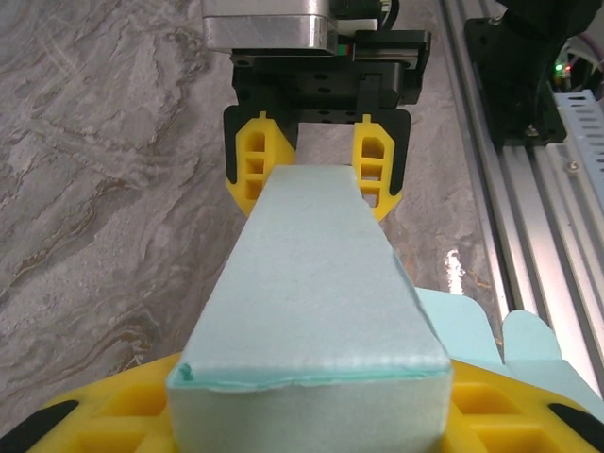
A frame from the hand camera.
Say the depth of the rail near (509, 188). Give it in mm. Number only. 348
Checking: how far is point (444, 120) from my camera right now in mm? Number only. 391
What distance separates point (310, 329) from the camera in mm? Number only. 63
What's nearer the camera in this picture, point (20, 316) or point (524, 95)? point (20, 316)
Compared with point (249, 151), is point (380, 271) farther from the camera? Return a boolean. false
